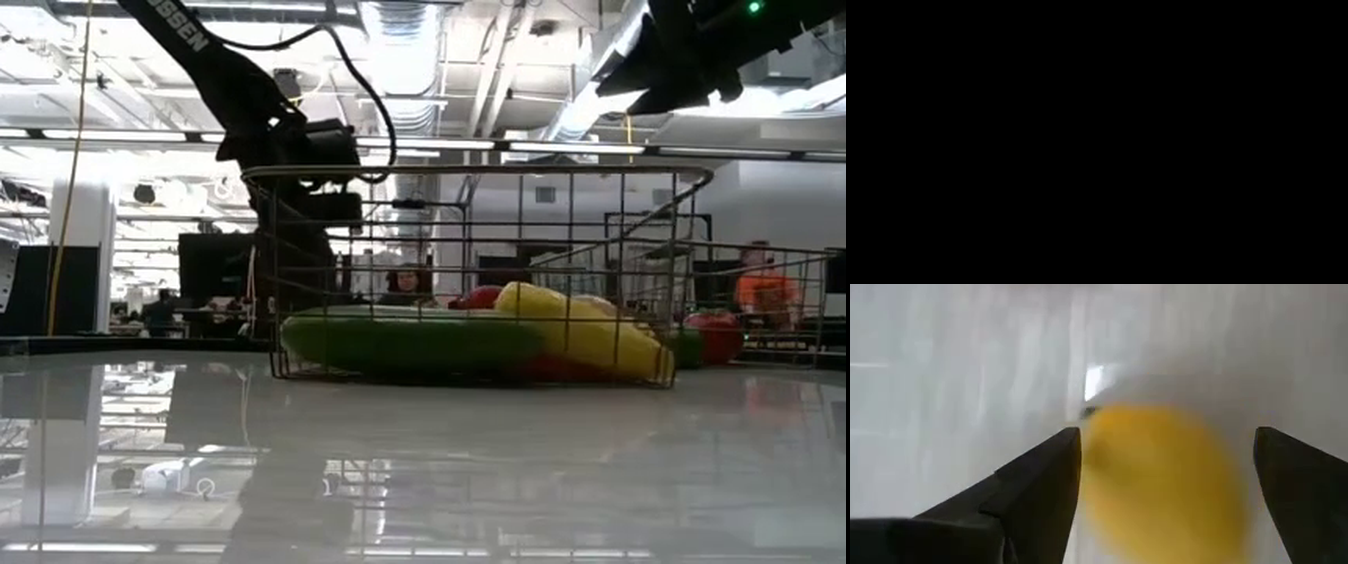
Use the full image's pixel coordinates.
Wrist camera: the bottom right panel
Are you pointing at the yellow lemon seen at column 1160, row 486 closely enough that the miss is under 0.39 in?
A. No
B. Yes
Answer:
A. No
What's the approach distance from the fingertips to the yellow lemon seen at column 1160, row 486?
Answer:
12 mm.
